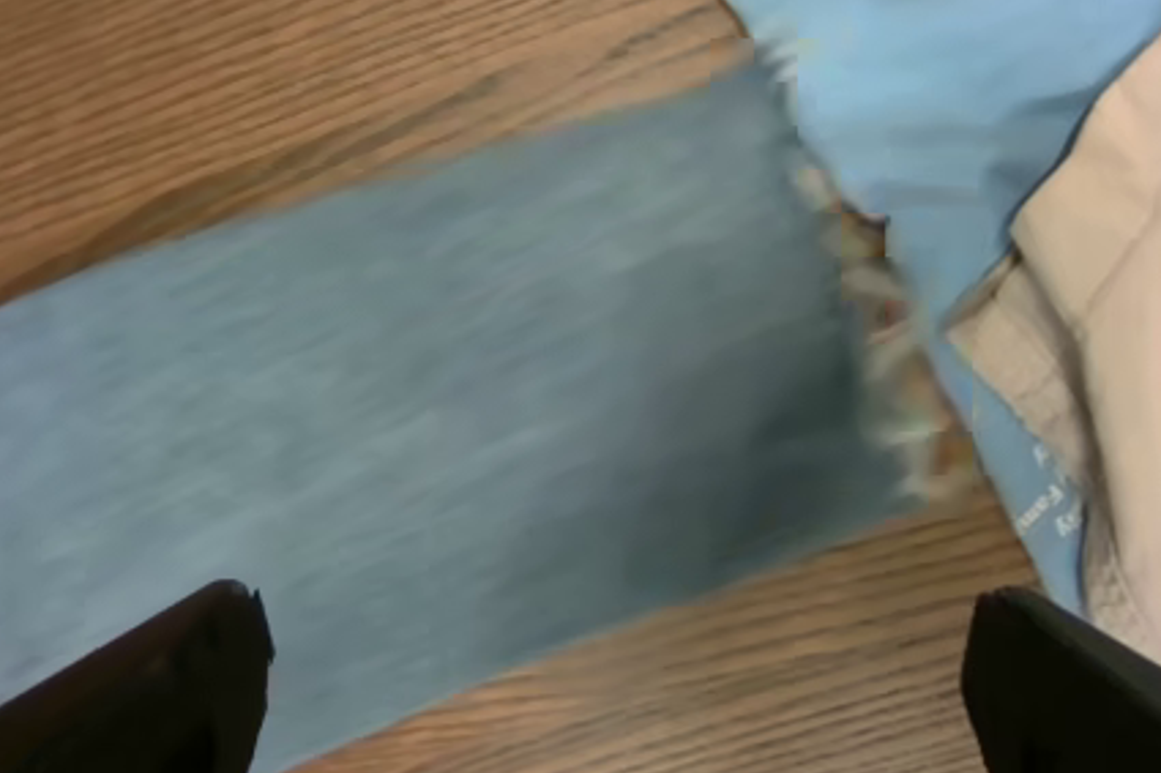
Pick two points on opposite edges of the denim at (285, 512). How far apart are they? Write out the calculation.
Actual size ≈ 16.3 cm
Opposite edges: (196, 238), (359, 736)
Size in pixels = sqrt((359 - 196)^2 + (736 - 238)^2) = 524 px
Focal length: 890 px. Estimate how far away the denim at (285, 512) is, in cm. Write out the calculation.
Depth = focal length * actual size / size in pixels = 890 * 16.3 / 524 = 27.7 cm
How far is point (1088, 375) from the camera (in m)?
0.219
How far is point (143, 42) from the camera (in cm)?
26.9
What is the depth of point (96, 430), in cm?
27.9
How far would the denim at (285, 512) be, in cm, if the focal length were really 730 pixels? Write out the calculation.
Depth = focal length * actual size / size in pixels = 730 * 16.3 / 524 = 22.7 cm
